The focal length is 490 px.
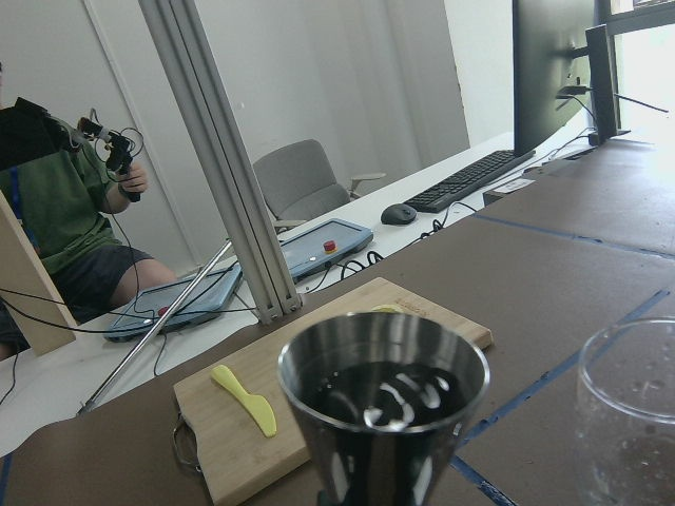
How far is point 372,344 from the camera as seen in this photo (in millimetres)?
195

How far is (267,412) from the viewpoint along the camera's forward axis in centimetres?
53.6

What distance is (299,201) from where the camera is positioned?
229.7cm

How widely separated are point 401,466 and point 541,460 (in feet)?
0.982

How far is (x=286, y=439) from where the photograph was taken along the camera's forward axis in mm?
492

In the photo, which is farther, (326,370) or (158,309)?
(158,309)

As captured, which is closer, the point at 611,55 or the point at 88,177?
the point at 611,55

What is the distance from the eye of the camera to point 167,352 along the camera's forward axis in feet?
3.322

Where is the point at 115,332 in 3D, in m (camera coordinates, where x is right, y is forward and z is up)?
(-0.520, 1.147, -0.180)

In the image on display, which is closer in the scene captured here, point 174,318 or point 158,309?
point 174,318

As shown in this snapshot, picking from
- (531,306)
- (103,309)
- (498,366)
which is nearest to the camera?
(498,366)

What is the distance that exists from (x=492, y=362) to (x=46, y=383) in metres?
0.970

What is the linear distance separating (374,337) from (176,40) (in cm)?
53.9

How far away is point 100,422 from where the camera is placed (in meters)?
0.656

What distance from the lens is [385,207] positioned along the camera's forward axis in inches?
59.54

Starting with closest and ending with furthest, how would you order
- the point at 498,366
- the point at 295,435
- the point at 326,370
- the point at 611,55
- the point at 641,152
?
1. the point at 326,370
2. the point at 295,435
3. the point at 498,366
4. the point at 641,152
5. the point at 611,55

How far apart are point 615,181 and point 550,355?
523mm

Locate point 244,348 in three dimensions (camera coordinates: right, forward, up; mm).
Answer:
(-132, 688, -130)

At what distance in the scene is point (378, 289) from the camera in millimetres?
741

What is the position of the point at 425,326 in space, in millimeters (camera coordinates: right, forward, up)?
(34, 192, -28)

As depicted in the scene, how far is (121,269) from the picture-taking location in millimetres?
1479

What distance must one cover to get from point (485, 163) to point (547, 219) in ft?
2.404

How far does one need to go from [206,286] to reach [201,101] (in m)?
0.636
